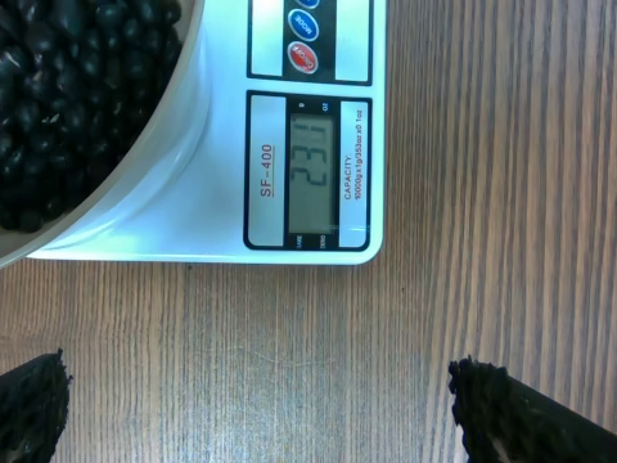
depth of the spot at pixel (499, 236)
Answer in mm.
209 millimetres, roughly.
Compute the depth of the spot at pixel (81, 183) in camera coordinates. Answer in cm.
14.0 centimetres, roughly.
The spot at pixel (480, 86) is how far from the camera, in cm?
It's about 20.9 centimetres away.
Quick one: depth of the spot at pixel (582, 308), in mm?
I'd estimate 213 millimetres.
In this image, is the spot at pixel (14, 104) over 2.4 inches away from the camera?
yes
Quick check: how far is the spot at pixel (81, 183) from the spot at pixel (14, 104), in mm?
It comes to 33 millimetres.
